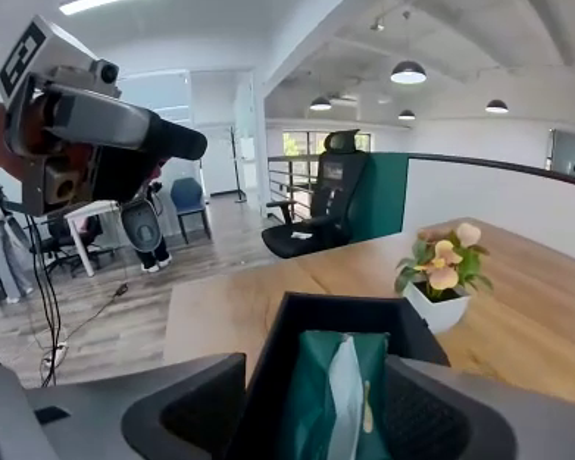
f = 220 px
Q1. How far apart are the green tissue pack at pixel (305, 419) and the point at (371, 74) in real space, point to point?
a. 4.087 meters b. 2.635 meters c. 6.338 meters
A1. c.

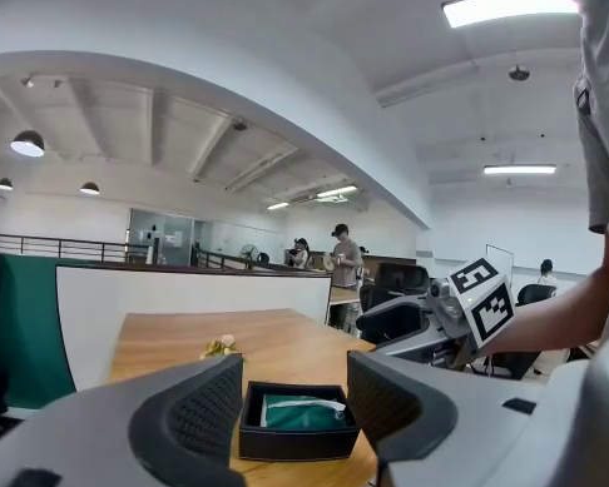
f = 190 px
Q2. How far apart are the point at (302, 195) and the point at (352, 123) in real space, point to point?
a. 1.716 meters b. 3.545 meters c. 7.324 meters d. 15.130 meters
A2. b.

